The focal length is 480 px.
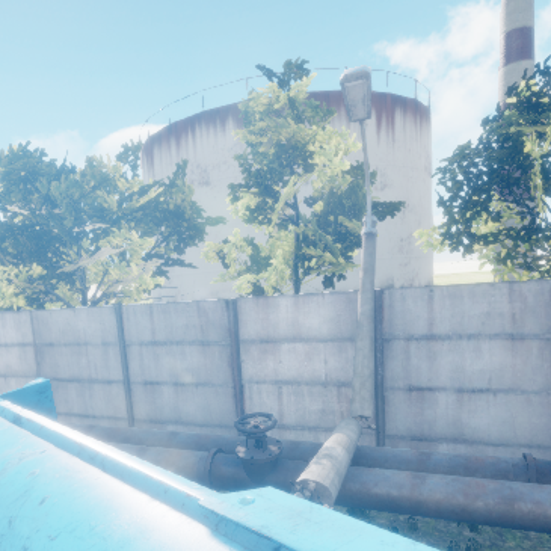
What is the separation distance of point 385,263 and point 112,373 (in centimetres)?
7231

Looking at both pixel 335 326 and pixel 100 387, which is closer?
pixel 335 326

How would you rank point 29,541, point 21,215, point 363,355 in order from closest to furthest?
point 29,541 → point 363,355 → point 21,215

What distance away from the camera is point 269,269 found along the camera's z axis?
613 inches

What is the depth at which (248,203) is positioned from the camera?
16.6 metres

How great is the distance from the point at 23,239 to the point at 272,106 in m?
8.43

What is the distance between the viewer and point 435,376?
9.30 m

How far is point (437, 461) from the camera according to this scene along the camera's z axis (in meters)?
7.37

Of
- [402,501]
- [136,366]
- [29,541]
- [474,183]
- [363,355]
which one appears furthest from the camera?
[474,183]

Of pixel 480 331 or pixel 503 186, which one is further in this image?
pixel 503 186

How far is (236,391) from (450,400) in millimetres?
4136

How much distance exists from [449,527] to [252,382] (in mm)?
4461

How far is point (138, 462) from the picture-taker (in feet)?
10.6

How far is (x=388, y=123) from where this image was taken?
8136cm

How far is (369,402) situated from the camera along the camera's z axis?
8.26 m

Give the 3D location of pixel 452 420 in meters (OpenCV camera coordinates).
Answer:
(3.16, 2.71, 9.21)

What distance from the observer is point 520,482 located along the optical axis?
6431mm

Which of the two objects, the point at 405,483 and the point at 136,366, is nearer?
the point at 405,483

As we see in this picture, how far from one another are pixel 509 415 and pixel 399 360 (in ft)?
6.60

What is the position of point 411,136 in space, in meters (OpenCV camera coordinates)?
(20.48, -21.16, 85.26)

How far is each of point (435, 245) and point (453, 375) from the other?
799 cm

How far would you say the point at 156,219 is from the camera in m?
15.5

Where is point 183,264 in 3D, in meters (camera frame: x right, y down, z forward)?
(-3.12, -0.31, 15.98)
